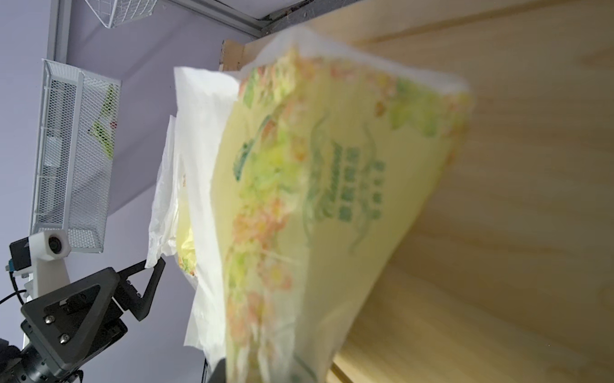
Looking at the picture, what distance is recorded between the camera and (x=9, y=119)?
1.552 feet

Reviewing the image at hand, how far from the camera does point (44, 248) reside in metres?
0.28

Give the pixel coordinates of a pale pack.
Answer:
[321,203]

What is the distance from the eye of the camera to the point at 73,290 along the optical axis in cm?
24.0

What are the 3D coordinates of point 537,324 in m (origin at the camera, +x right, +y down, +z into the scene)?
(0.062, 0.034, 0.093)

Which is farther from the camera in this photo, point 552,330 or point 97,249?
point 97,249

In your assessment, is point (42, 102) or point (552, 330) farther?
point (42, 102)

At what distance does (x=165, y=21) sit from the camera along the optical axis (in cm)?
60.4

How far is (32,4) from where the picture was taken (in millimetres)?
478

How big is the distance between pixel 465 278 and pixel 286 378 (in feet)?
0.24

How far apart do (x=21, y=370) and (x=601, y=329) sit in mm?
417

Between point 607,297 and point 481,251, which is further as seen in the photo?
point 481,251

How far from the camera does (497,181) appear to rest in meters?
0.10

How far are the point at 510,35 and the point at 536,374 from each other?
92 mm

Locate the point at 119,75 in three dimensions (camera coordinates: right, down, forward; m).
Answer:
(-0.374, -0.217, 0.569)

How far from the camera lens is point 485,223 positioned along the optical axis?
4.12 inches

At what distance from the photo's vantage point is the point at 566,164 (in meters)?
0.09

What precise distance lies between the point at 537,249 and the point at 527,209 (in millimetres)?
11
